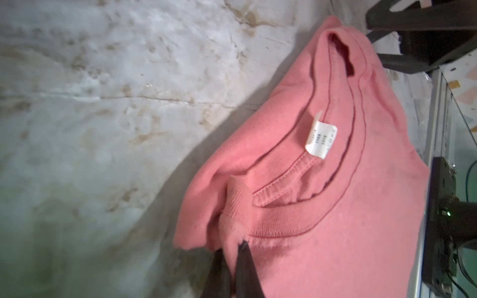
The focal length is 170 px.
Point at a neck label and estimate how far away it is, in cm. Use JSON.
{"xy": [319, 136], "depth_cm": 11.9}
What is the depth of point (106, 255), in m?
0.080
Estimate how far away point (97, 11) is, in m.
0.090
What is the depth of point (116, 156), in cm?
8.6
